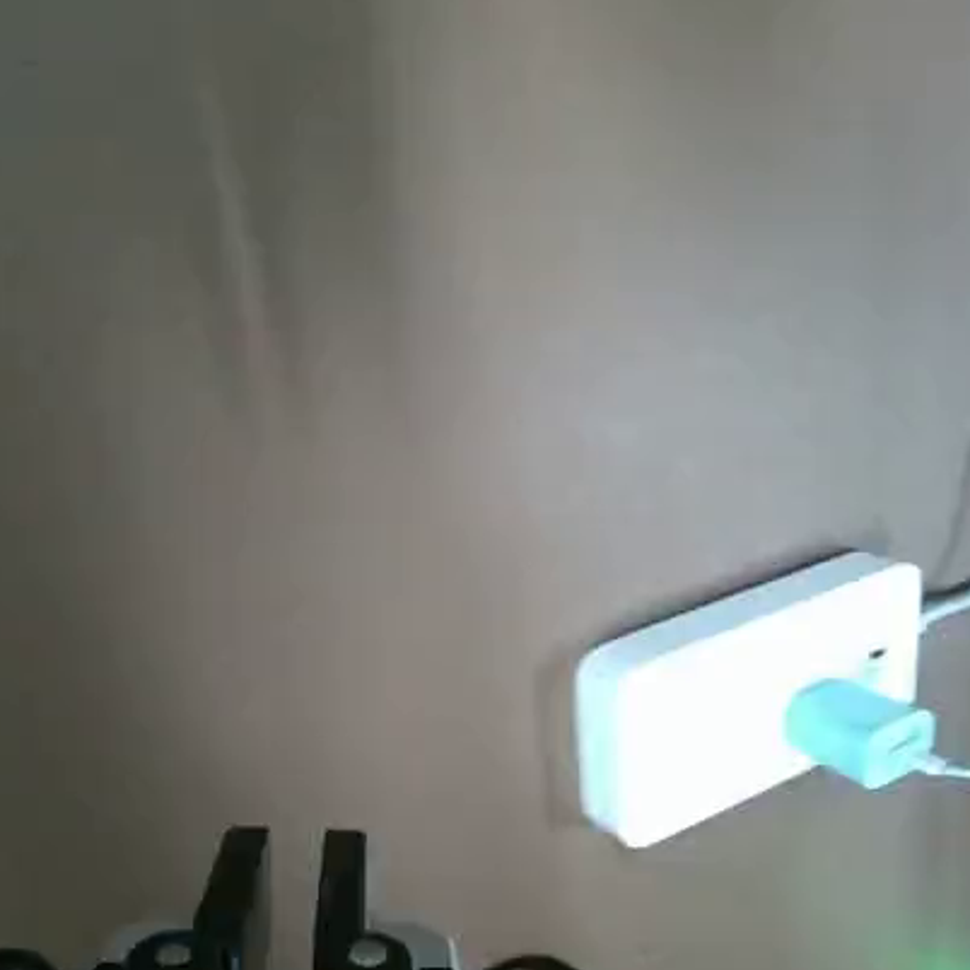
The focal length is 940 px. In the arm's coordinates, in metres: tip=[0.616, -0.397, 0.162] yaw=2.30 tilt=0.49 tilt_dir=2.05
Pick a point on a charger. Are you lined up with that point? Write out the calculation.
Charger: at (857, 729)
Where the gripper would land: (98, 626)
Error right in the picture ~ 0.299 m
Error up in the picture ~ -0.073 m
Picture right, in the arm's axes = (cos(yaw), sin(yaw)) = (cos(2.30), sin(2.30)) = (-0.666, 0.746)
Picture up, in the arm's axes = (-sin(yaw), cos(yaw)) = (-0.746, -0.666)
Move = error right * picture right + error up * picture up = 0.299 * (-0.666, 0.746) + (-0.073) * (-0.746, -0.666) = (-0.145, 0.272) m
New position = tip + move = (0.616, -0.397) + (-0.145, 0.272) = (0.471, -0.125) m
Length of the move = sqrt((-0.145)**2 + 0.272**2) = 0.308 m
Lined up (within 0.02 m)? 0.308 >= 0.02, so no
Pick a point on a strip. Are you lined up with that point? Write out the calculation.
Strip: at (688, 720)
Where the gripper would land: (98, 626)
Error right in the picture ~ 0.233 m
Error up in the picture ~ -0.067 m
Picture right, in the arm's axes = (cos(yaw), sin(yaw)) = (cos(2.30), sin(2.30)) = (-0.666, 0.746)
Picture up, in the arm's axes = (-sin(yaw), cos(yaw)) = (-0.746, -0.666)
Move = error right * picture right + error up * picture up = 0.233 * (-0.666, 0.746) + (-0.067) * (-0.746, -0.666) = (-0.105, 0.218) m
New position = tip + move = (0.616, -0.397) + (-0.105, 0.218) = (0.511, -0.179) m
Length of the move = sqrt((-0.105)**2 + 0.218**2) = 0.242 m
Lined up (within 0.02 m)? 0.242 >= 0.02, so no
